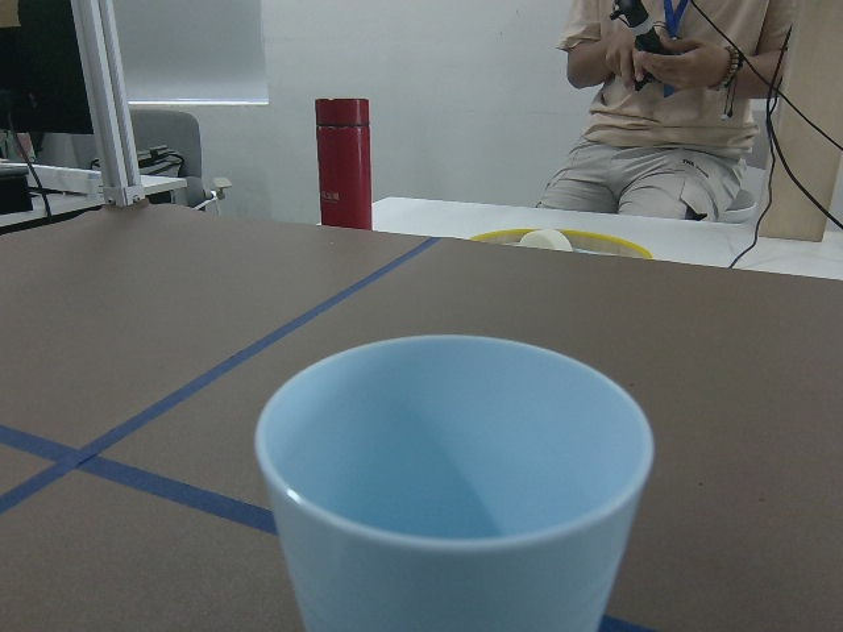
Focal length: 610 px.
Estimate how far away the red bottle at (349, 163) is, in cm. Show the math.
Physical size ≈ 6.3 cm
Edges: (317, 164), (370, 163)
Size in the image = √((370 - 317)² + (164 - 163)²) = 53 px
Distance = focal length × physical size / size in the image = 610 × 6.3 / 53 = 72.5 cm
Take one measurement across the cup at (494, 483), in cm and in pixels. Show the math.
Physical size ≈ 6.8 cm
Edges: (264, 483), (647, 483)
Size in the image = 647 - 264 = 383 px
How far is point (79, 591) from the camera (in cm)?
19.1
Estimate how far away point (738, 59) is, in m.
1.199
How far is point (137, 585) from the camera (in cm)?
19.4
